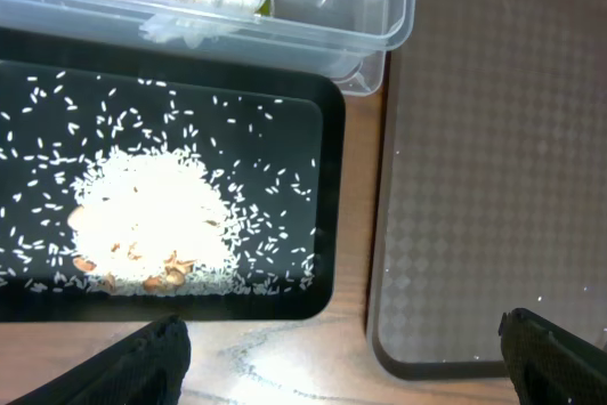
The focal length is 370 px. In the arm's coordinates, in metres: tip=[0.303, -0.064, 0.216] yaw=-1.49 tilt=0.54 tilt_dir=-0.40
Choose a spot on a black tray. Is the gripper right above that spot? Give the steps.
Black tray: pixel (8, 49)
Spot straight below the gripper: (269, 244)
Error right in the picture ≈ -0.180 m
Error up in the picture ≈ 0.139 m
Picture right, in the arm's axes = (cos(yaw), sin(yaw)) = (cos(-1.49), sin(-1.49)) = (0.081, -0.997)
Picture up, in the arm's axes = (-sin(yaw), cos(yaw)) = (0.997, 0.081)
Move = error right · picture right + error up · picture up = -0.180 · (0.081, -0.997) + 0.139 · (0.997, 0.081) = (0.124, 0.191) m
Goal = tip + move = (0.303, -0.064) + (0.124, 0.191) = (0.427, 0.127) m
Distance to move = √(0.124² + 0.191²) = 0.228 m
Lined up (within 0.02 m)? 0.228 ≥ 0.02, so no
